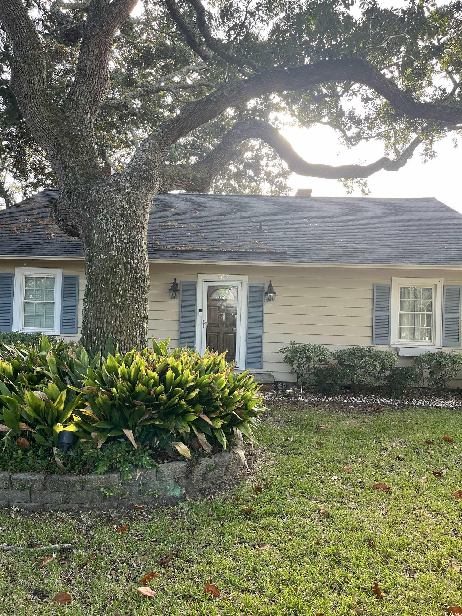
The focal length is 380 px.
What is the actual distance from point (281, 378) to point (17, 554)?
21.6 ft

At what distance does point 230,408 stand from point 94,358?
1431mm

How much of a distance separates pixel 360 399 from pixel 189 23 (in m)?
8.40

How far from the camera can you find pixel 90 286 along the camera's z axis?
467 cm

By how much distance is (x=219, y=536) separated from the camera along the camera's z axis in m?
2.68

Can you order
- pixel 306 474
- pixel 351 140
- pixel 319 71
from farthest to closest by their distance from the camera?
pixel 351 140 > pixel 319 71 > pixel 306 474

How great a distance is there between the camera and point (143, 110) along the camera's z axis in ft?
41.3

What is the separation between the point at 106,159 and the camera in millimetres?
13477

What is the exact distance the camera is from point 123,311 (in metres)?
4.61

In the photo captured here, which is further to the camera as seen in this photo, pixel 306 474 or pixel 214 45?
pixel 214 45

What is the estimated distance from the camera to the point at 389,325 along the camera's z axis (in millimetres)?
8328

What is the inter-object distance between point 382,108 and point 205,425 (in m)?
7.67

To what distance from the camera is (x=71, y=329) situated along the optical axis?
872 cm

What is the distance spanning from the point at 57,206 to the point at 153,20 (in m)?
8.31

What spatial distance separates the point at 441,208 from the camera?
11.1m

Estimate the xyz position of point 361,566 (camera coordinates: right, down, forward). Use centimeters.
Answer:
(79, 157, 233)

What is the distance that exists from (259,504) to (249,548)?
61 cm

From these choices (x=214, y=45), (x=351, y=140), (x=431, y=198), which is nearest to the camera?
(x=214, y=45)

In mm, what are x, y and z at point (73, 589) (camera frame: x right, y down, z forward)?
(-877, 1571, 2148)

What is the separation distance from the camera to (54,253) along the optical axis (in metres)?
8.52

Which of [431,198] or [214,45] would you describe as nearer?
[214,45]

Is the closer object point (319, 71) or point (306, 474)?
point (306, 474)

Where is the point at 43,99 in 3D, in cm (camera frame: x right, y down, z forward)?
(-262, -290, 536)
